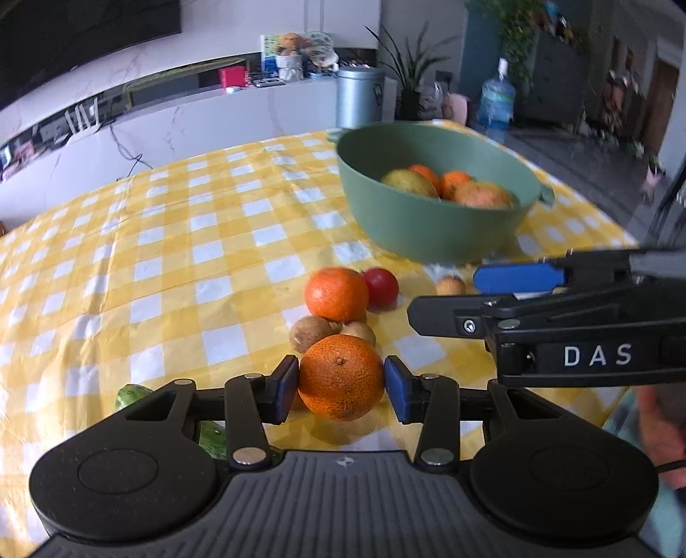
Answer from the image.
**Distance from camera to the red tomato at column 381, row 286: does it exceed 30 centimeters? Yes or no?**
No.

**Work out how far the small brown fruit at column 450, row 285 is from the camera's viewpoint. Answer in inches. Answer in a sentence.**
The camera is separated from the small brown fruit at column 450, row 285 by 9.3 inches.

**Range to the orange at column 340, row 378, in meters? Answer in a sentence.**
The estimated depth of the orange at column 340, row 378 from the camera is 0.135 meters.

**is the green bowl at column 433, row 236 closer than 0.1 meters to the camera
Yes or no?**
No.

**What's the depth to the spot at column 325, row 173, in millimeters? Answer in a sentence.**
From where the picture was taken, the spot at column 325, row 173 is about 397 millimeters away.

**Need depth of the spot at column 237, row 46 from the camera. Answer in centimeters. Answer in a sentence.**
The camera sees the spot at column 237, row 46 at a depth of 131.6 centimeters.

